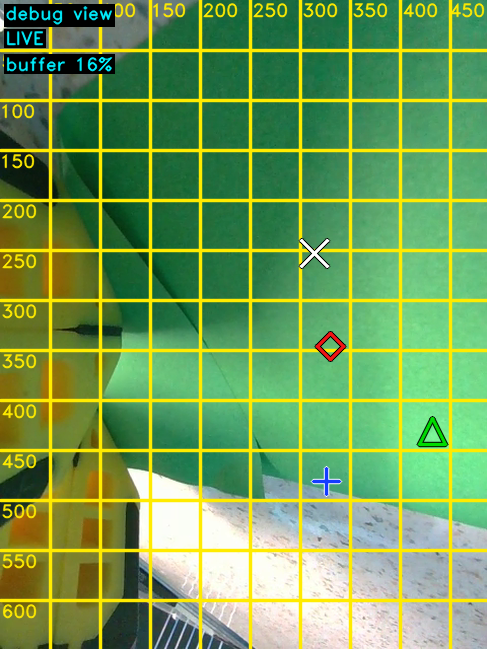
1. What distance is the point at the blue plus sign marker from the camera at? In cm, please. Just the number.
10.3
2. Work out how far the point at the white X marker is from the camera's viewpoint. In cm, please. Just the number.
5.7
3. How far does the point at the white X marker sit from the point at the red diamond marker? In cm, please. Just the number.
1.9
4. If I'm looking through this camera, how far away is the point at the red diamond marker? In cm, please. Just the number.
6.9
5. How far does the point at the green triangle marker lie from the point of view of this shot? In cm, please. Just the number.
7.3
